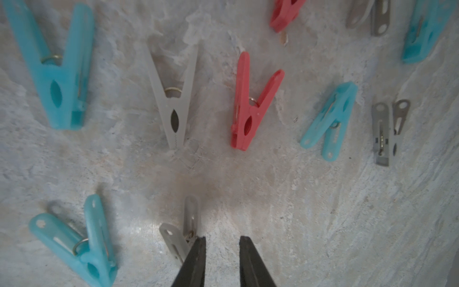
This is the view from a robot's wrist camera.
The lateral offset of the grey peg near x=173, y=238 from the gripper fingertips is 3.5 centimeters left.
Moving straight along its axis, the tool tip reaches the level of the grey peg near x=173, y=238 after 1.3 centimeters.
